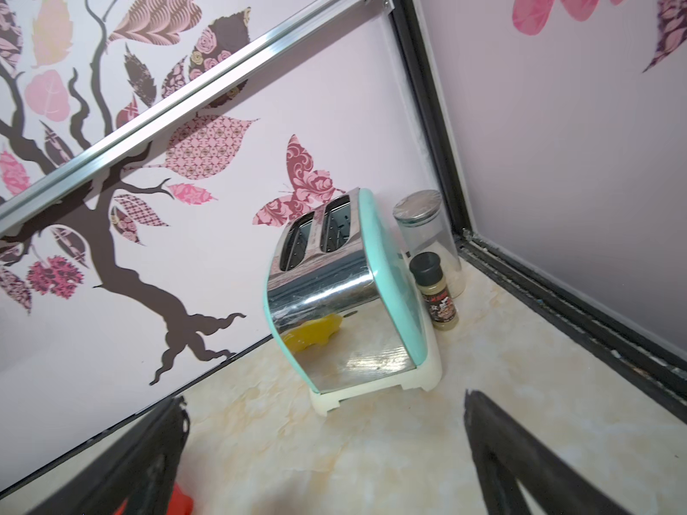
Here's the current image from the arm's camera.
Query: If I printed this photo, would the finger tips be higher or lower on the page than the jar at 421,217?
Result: lower
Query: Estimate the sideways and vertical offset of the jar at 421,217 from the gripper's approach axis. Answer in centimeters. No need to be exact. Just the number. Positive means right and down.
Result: 13, 5
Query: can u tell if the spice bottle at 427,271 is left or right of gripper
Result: right
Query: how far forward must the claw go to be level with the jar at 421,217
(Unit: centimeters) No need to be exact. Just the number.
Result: 30
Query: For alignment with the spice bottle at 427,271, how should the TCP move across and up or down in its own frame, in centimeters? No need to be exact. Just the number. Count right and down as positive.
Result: 13, 10
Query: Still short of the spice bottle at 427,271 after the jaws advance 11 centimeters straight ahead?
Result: yep
